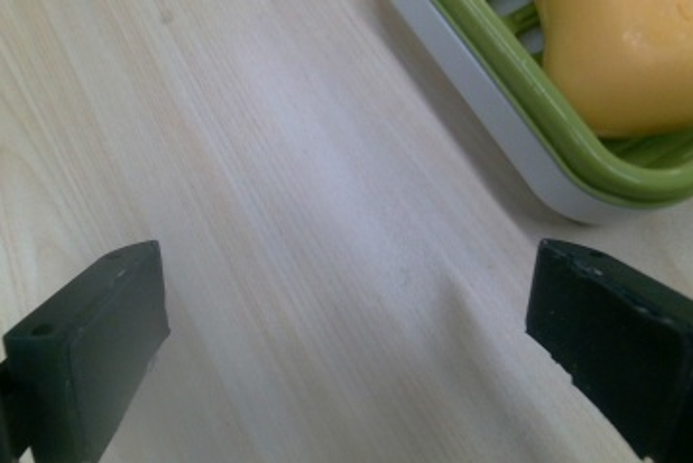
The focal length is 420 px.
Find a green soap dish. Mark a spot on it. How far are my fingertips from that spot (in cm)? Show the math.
Where the fingertips would meet: pixel (342, 256), depth ≈ 11.2 cm
Green soap dish: pixel (601, 179), depth ≈ 10.5 cm
Forward = object depth - fingertip depth = 10.5 - 11.2 = -0.7 cm
Right of the fingertips ≈ 6.5 cm
Down from the fingertips ≈ -2.0 cm
Total distance = √(forward² + right² + down²) = √((-0.7)² + 6.5² + (-2.0)²) = 6.8 cm
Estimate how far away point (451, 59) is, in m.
0.131
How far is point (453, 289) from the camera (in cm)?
13.5
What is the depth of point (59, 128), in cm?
16.2
